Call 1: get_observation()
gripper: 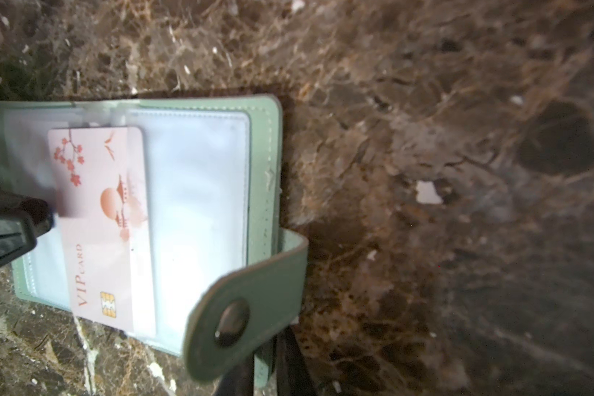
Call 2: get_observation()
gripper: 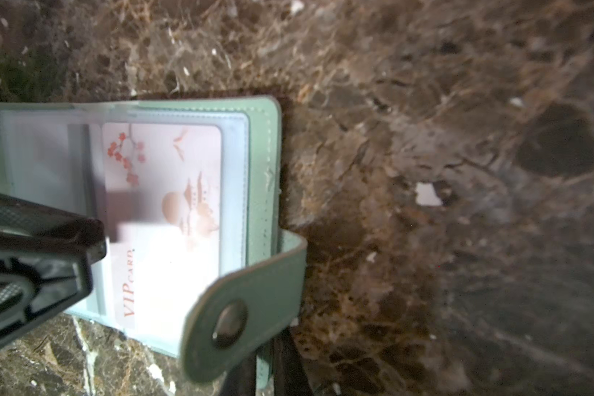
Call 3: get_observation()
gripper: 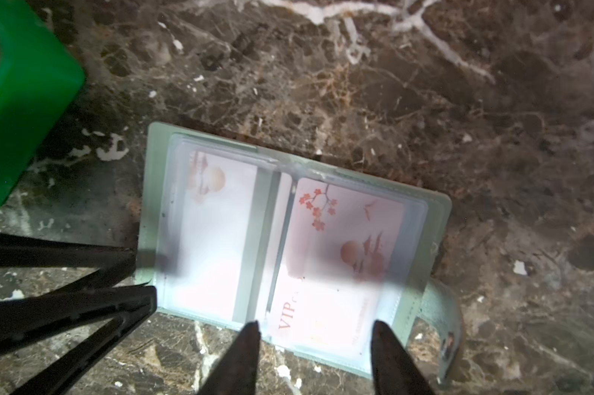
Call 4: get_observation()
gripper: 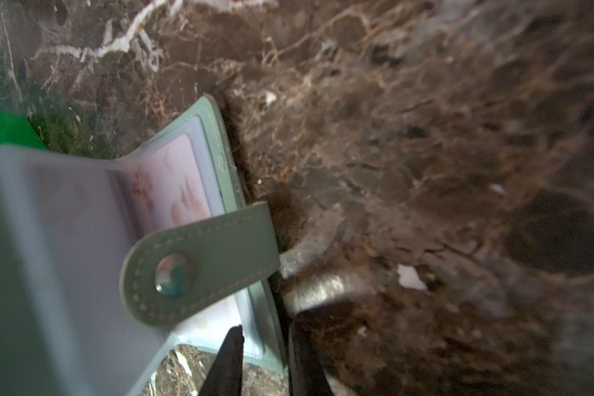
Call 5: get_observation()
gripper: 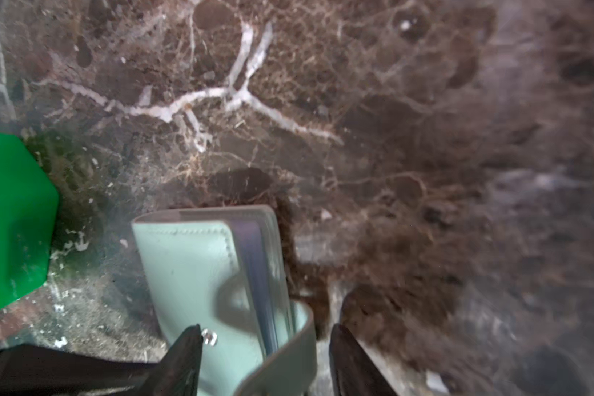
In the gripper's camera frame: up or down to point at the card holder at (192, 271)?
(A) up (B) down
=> A
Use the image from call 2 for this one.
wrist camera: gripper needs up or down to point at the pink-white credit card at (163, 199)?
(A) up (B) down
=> A
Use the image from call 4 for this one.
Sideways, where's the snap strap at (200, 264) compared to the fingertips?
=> Left by 0.7 inches
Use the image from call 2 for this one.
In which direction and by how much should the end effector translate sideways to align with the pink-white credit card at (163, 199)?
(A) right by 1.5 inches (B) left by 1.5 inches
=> B
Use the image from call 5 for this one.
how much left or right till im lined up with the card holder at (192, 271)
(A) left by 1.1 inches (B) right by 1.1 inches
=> A
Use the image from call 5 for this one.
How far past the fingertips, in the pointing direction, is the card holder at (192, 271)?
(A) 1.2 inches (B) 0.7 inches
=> B
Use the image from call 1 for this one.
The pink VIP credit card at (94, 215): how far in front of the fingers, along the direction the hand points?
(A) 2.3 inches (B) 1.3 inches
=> B
